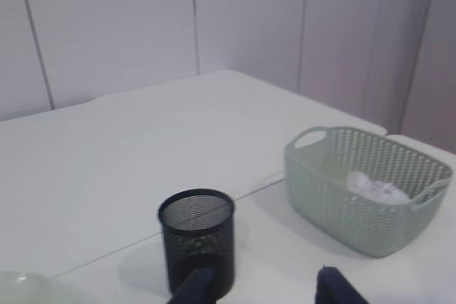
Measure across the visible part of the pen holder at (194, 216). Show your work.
Real size ≈ 7.4 cm
Opposite edges: (164, 243), (233, 243)
Size in the image = 233 − 164 = 69 px
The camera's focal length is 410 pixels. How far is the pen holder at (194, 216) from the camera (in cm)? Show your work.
Distance = focal length × real size / size in the image = 410 × 7.4 / 69 = 44.0 cm
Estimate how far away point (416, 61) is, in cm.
182.3
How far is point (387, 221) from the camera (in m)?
0.483
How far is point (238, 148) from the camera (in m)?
0.797
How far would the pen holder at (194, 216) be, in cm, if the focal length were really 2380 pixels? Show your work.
Distance = focal length × real size / size in the image = 2380 × 7.4 / 69 = 255.2 cm
